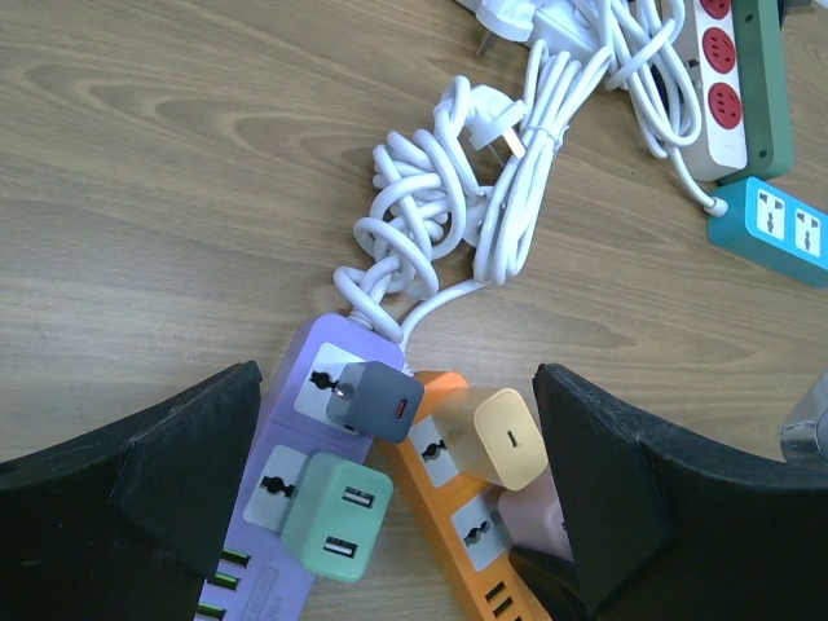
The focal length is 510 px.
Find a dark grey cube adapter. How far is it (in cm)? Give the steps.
Location: (382, 399)
Endpoints: (337, 383), (414, 419)
Apparent size = √((414 − 337)² + (419 − 383)²) = 85 px
True size ≈ 3.5 cm
Distance = focal length × true size ÷ apparent size = 510 × 3.5 ÷ 85 = 21.0 cm
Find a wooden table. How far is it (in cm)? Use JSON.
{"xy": [155, 168], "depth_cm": 23.9}
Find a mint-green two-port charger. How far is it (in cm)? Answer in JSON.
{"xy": [334, 520], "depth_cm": 18.6}
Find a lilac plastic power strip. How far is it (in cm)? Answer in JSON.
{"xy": [299, 387], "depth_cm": 20.9}
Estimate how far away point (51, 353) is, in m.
0.214
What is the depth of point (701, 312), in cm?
39.3
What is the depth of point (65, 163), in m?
0.224
